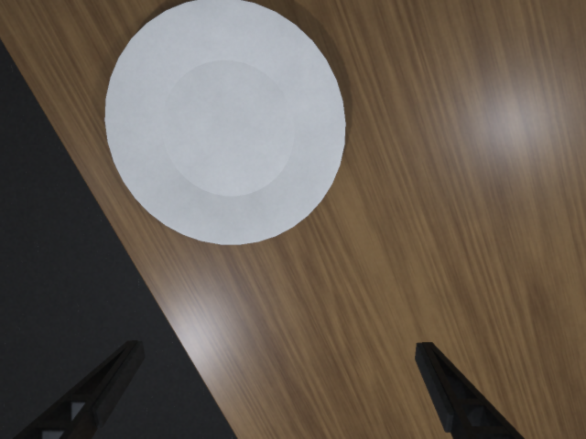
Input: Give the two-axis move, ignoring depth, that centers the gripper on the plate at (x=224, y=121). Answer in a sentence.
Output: Move the gripper 75 mm to the left and 59 mm up.
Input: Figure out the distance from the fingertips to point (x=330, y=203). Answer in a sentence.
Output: It measures 303 mm.
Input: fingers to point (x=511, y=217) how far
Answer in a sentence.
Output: It measures 391 mm.
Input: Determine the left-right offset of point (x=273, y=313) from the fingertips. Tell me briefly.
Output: 28 mm to the left, approximately.
